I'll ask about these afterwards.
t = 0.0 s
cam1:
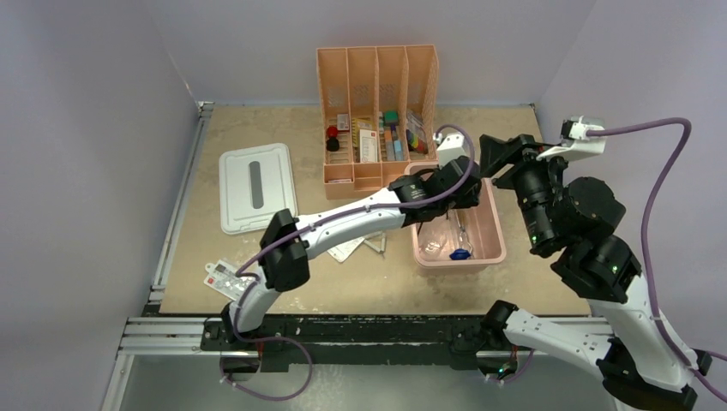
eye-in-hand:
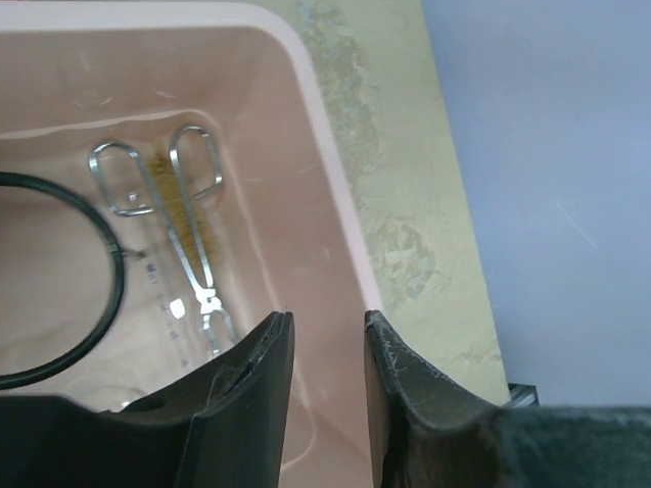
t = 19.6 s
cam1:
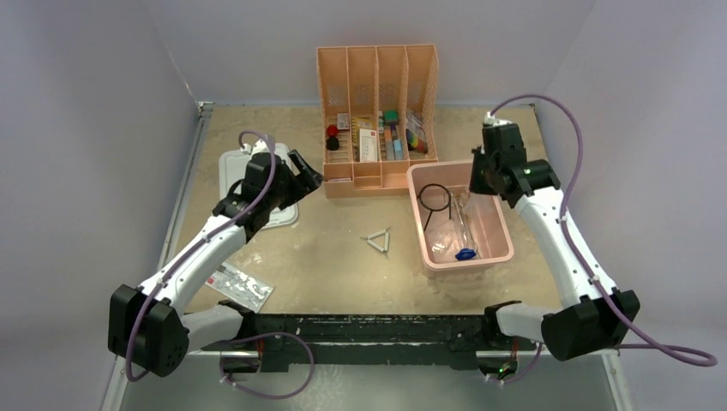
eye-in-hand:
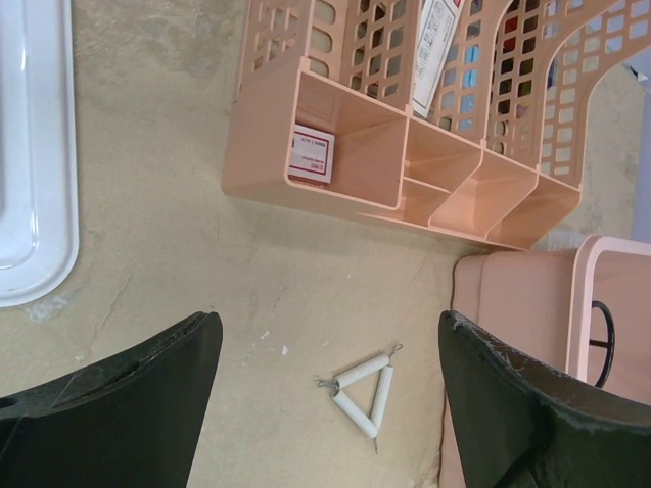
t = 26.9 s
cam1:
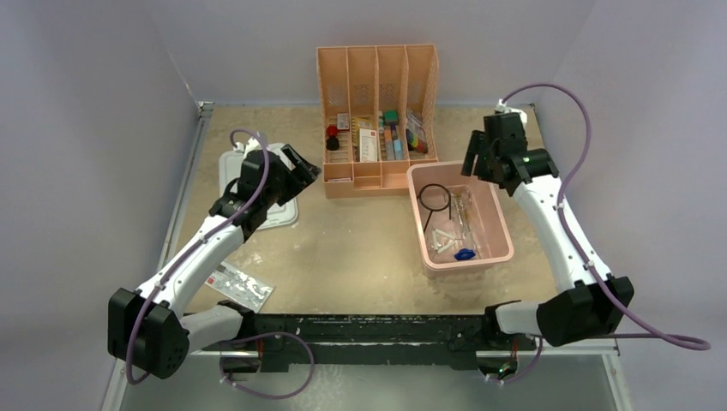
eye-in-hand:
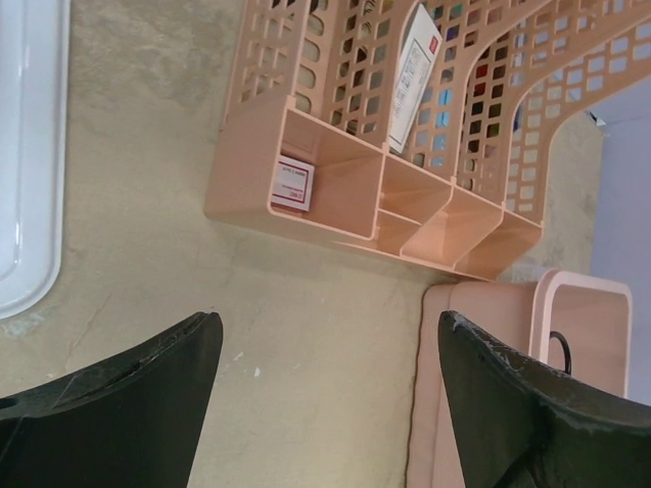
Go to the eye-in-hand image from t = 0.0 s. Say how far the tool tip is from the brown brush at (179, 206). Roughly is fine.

216 millimeters

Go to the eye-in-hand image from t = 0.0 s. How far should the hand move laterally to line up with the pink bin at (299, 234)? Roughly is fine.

23 millimeters to the left

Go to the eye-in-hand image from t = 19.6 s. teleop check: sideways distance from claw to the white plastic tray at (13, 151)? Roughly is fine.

163 millimeters to the left

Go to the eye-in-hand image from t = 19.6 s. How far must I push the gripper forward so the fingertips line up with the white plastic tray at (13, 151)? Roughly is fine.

102 millimeters

